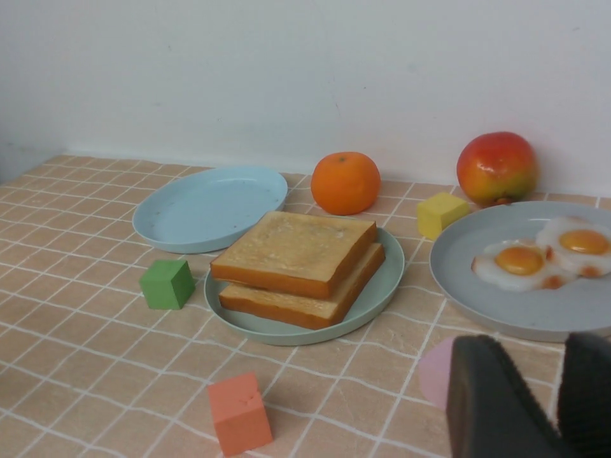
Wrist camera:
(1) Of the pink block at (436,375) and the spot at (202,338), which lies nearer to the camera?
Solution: the pink block at (436,375)
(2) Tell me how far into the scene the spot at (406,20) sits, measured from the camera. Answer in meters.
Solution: 0.607 m
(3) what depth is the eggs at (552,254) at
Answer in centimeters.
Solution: 49.8 cm
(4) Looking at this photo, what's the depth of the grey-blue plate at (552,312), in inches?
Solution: 18.0 in
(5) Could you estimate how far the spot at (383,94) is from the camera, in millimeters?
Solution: 664 mm
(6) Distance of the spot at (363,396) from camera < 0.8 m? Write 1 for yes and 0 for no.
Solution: 1
